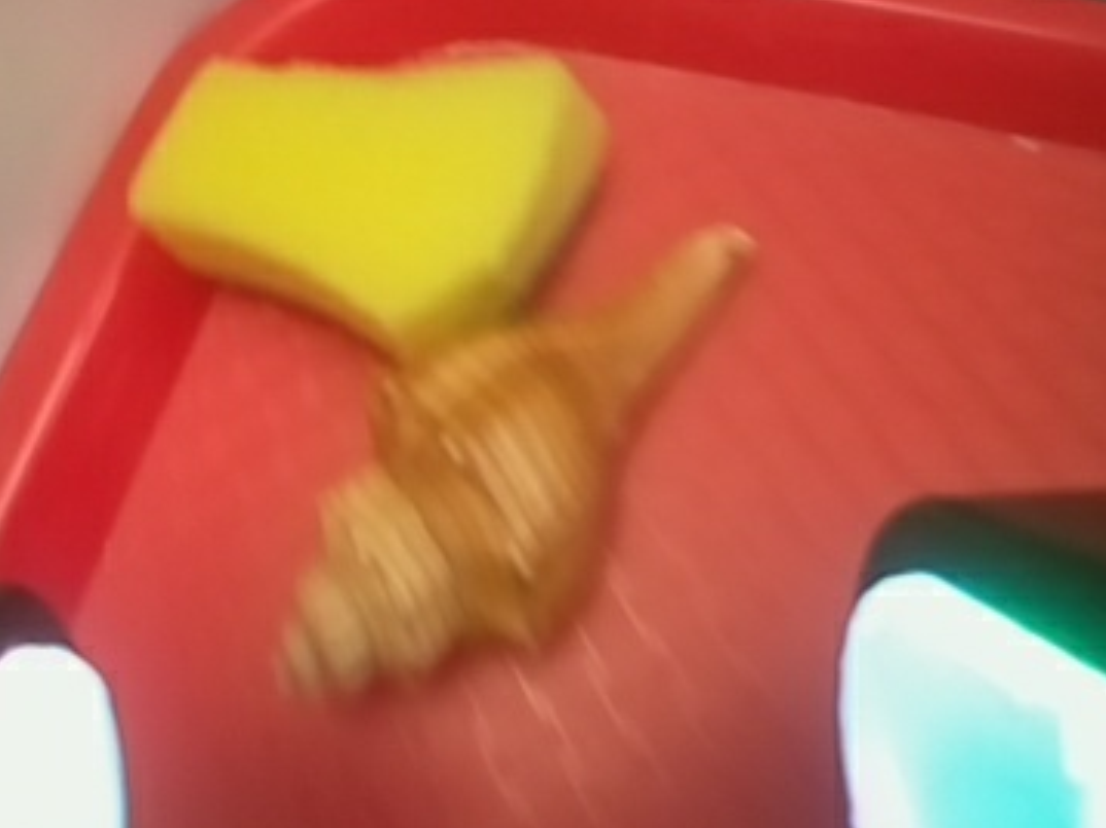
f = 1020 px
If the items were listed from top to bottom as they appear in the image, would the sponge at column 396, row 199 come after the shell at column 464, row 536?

no

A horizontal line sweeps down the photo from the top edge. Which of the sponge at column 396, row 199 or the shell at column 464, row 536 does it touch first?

the sponge

